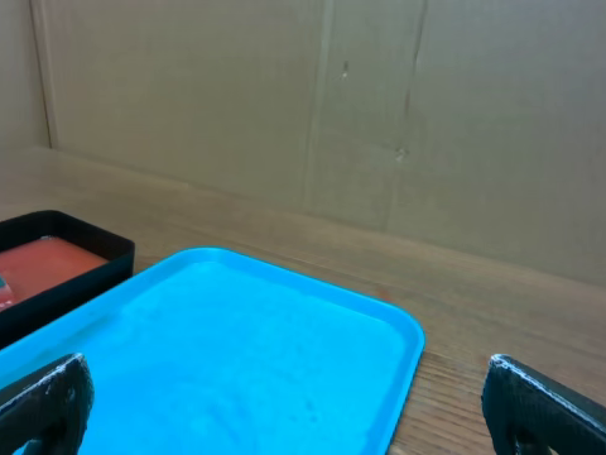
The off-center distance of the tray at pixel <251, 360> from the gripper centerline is 1.2 in to the left.
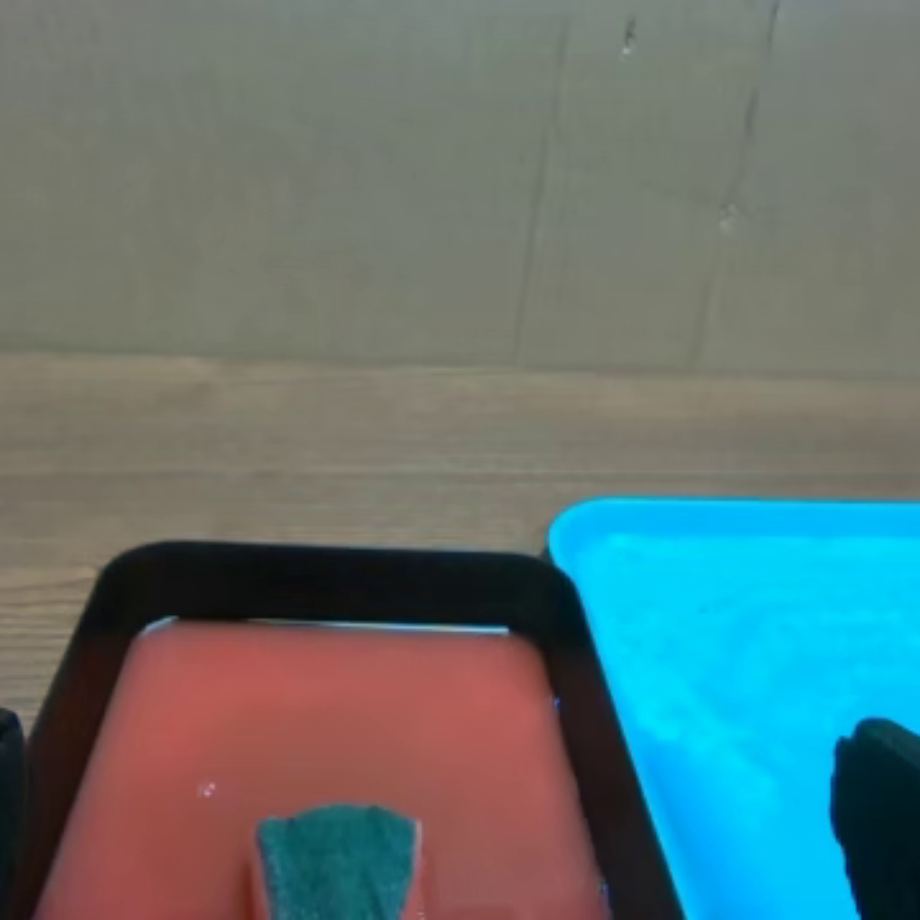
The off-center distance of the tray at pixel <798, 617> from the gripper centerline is 6.7 in to the right.
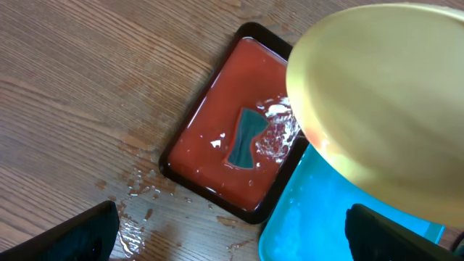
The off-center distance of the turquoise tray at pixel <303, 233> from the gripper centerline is 4.8 in to the right.
